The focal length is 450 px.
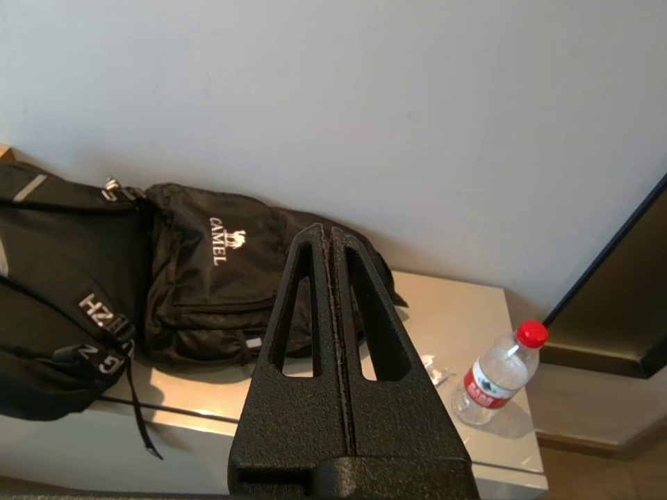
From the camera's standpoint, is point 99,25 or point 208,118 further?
point 208,118

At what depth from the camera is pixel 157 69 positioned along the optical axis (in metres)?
0.601

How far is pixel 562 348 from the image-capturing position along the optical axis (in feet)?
3.388

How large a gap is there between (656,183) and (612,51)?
233 millimetres

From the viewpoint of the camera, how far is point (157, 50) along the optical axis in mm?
582

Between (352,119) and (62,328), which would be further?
(352,119)

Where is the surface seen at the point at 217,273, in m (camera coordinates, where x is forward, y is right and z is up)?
(0.629, -0.166, -0.034)

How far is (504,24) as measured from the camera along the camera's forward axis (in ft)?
1.783

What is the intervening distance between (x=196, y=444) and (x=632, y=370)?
935 millimetres

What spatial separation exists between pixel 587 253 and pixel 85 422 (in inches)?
33.19

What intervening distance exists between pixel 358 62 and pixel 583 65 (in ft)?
0.887

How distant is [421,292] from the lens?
0.821 m

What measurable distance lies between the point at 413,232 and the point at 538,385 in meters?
0.589

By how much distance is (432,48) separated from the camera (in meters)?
0.567

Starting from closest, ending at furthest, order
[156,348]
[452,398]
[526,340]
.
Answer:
1. [526,340]
2. [156,348]
3. [452,398]

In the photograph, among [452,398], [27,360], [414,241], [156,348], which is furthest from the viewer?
[414,241]

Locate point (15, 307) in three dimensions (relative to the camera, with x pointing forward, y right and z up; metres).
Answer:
(0.454, -0.344, -0.063)

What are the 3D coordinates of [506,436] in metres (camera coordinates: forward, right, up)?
(0.654, 0.241, -0.263)

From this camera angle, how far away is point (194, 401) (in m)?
0.603

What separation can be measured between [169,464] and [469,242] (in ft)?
2.049

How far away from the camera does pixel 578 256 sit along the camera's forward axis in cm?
80.4

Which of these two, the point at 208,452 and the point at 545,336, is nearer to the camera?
the point at 545,336

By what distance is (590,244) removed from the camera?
0.784 meters
